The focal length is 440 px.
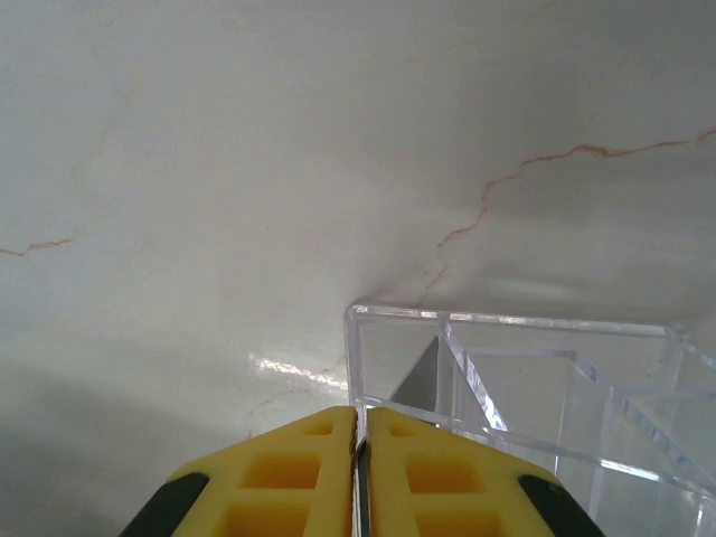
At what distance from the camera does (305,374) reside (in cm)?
16.1

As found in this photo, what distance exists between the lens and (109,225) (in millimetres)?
167

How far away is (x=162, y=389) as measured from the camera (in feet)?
0.618

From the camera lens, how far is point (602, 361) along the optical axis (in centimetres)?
12.6

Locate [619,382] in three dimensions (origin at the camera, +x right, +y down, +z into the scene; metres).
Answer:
(0.076, 0.033, 0.127)

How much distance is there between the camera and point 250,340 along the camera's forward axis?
0.164m

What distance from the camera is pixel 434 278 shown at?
134mm

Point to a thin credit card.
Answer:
[360, 498]

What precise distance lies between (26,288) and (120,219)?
2.79 inches

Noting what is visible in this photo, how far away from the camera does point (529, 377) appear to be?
5.28 inches

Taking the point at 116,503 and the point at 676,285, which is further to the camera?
the point at 116,503

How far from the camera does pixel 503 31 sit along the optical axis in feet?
0.353

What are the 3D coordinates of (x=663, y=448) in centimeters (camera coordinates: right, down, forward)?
(9.1, 5.3, 12.8)

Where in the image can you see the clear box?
[526,380]

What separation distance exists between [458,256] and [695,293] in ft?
0.201

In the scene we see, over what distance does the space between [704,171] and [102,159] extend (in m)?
0.184

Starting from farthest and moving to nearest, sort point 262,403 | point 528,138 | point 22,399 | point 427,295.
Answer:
point 22,399, point 262,403, point 427,295, point 528,138

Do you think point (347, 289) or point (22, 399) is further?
point (22, 399)

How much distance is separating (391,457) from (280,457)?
0.018m
